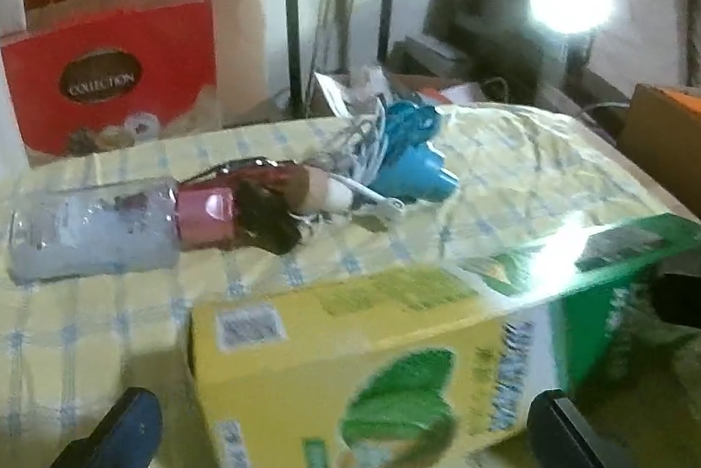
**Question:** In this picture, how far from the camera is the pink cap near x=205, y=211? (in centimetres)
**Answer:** Approx. 21.5 cm.

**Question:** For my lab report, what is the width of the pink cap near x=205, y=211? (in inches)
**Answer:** Approx. 1.2 in.

